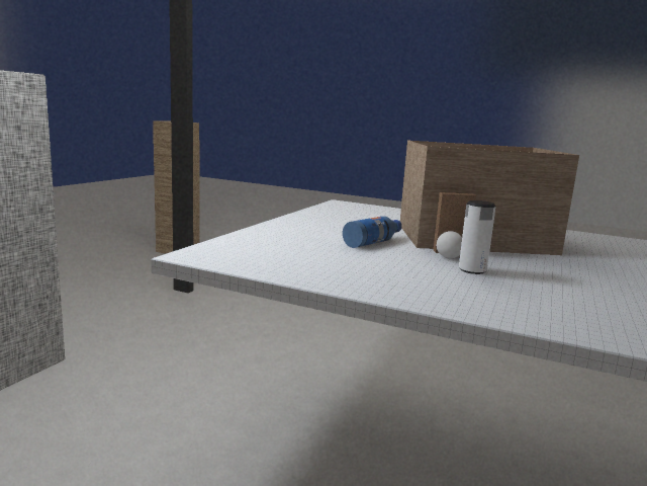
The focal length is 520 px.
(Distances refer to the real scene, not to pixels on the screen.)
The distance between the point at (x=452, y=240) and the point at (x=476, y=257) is 3.6 in.
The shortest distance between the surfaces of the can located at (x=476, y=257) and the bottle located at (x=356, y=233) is 7.8 in.
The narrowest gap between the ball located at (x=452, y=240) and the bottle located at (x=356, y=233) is 4.7 in.
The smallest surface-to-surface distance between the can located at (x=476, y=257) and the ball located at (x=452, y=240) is 1.3 in.
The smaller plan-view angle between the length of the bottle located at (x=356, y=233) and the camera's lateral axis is 47°.
